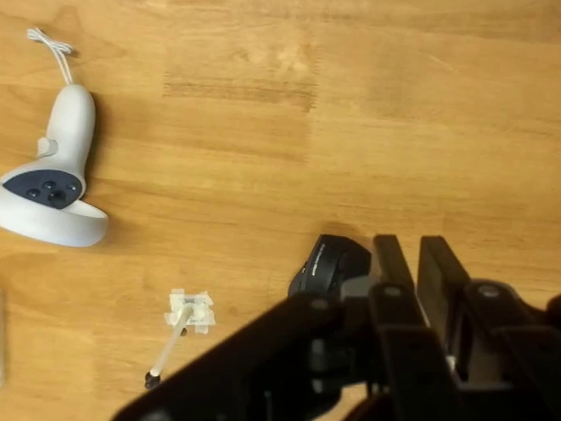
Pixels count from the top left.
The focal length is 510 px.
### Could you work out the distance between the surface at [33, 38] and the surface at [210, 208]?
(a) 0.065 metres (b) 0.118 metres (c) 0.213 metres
c

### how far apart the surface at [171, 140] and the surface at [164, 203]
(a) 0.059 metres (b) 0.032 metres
a

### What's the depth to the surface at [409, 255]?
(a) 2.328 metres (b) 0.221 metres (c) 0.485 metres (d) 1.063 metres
c

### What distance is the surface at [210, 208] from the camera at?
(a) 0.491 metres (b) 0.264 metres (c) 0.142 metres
a

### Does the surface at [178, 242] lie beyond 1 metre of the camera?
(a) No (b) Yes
a

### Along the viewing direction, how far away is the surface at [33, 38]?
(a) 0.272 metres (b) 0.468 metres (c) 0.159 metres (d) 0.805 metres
b

